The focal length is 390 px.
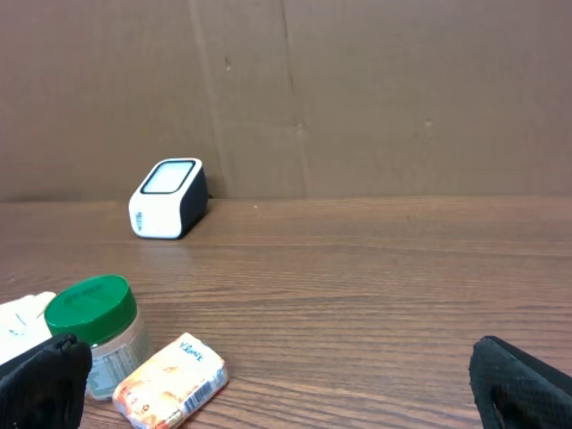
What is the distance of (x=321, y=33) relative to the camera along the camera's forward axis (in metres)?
0.546

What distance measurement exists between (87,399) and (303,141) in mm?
450

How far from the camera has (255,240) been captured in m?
0.548

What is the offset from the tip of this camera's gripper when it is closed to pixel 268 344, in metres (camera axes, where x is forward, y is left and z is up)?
(0.264, 0.016, -0.087)

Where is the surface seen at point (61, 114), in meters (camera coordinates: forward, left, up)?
(0.741, 0.433, 0.192)

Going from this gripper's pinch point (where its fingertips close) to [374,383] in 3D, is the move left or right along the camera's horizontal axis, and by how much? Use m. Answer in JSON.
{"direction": "right", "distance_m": 0.070}

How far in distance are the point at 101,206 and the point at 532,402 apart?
79.7 centimetres

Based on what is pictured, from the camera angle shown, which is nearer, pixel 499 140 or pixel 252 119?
pixel 499 140

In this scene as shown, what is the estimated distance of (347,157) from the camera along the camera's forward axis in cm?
61.6

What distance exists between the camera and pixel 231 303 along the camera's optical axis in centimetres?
42.2

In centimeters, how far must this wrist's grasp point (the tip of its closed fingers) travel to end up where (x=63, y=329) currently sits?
25.9

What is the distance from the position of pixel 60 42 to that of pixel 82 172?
9.70 inches

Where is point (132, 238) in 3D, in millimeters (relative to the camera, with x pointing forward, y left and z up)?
(605, 240, -38)

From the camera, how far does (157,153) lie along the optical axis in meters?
0.712

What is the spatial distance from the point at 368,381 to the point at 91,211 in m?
0.628

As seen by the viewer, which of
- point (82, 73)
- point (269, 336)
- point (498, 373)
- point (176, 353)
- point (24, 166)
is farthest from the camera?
point (24, 166)

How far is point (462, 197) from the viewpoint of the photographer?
0.585 m

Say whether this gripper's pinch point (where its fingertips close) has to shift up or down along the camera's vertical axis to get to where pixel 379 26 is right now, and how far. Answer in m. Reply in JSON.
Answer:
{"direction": "up", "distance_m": 0.289}

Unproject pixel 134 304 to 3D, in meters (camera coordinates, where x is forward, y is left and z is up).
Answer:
(0.320, 0.126, -0.075)

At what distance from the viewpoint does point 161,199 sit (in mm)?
567

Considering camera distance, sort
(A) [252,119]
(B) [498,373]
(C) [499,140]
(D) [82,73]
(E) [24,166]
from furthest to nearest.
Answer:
(E) [24,166] → (D) [82,73] → (A) [252,119] → (C) [499,140] → (B) [498,373]

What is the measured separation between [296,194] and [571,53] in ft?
1.395

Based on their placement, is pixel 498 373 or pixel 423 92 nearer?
pixel 498 373

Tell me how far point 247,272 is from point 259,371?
0.522 ft

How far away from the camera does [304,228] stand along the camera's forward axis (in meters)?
0.559

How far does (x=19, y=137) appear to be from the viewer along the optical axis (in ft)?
2.632

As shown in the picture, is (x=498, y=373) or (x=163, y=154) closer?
(x=498, y=373)
